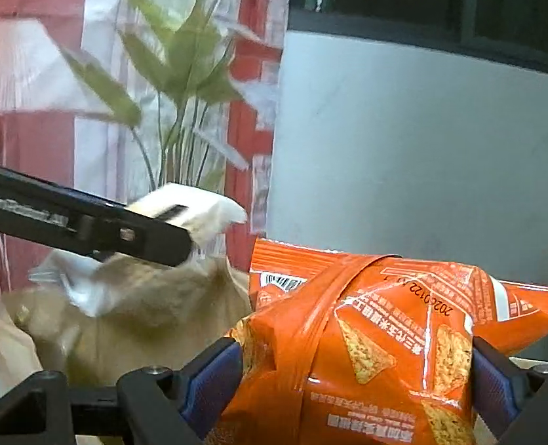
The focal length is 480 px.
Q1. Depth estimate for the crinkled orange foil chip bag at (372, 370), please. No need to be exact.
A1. The camera sees the crinkled orange foil chip bag at (372, 370) at a depth of 11cm.

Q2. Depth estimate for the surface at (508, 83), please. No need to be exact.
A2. The camera sees the surface at (508, 83) at a depth of 118cm.

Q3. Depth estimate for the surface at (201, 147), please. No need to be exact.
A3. The camera sees the surface at (201, 147) at a depth of 79cm.

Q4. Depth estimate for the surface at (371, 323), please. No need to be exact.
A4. The camera sees the surface at (371, 323) at a depth of 12cm.

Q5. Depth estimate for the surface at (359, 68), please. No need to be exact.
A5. The camera sees the surface at (359, 68) at a depth of 113cm.

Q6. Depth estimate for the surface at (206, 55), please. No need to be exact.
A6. The camera sees the surface at (206, 55) at a depth of 74cm.

